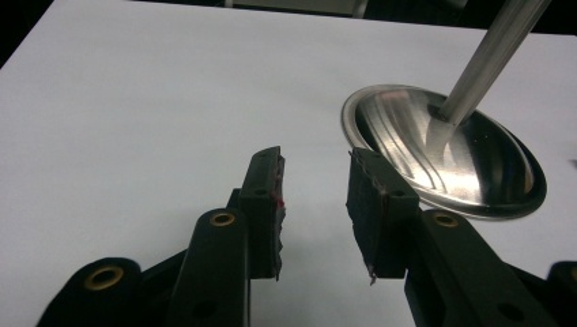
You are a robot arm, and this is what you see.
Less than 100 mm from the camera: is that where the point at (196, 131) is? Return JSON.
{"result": false}
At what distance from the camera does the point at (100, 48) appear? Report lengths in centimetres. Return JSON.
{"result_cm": 23.7}
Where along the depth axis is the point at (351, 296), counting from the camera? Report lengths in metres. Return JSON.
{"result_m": 0.124}
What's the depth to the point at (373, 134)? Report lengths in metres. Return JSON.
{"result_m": 0.201}
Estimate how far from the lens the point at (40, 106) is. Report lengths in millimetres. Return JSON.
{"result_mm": 176}
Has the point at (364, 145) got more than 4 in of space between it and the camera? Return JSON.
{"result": true}
